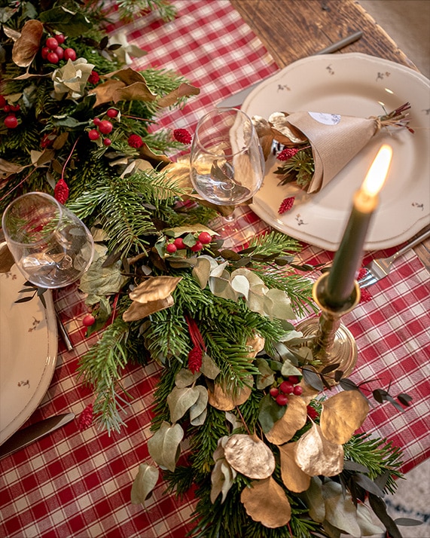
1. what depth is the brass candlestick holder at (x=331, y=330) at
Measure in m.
Roughly 0.800m.
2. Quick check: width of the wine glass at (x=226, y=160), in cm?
Roughly 8.1cm.
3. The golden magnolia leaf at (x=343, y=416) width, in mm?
Roughly 54mm.
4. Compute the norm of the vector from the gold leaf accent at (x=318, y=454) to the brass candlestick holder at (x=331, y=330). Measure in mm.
Roughly 117mm.
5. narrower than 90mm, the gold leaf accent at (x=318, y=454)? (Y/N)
Y.
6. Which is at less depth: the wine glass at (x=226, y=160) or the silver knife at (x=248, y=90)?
The wine glass.
